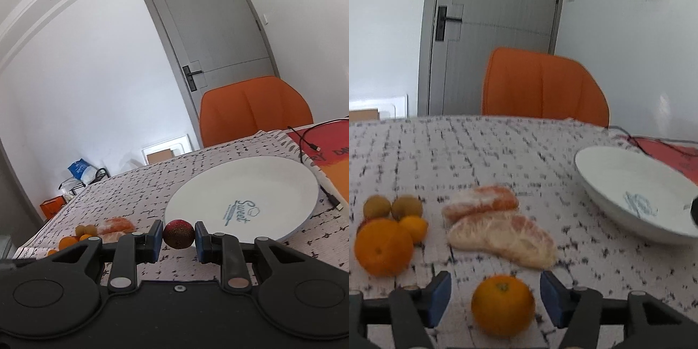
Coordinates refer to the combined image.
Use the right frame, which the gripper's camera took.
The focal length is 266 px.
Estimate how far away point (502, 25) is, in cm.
138.1
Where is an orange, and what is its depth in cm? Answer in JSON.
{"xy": [502, 306], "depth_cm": 12.9}
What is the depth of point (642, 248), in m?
0.240
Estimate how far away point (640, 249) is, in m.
0.239
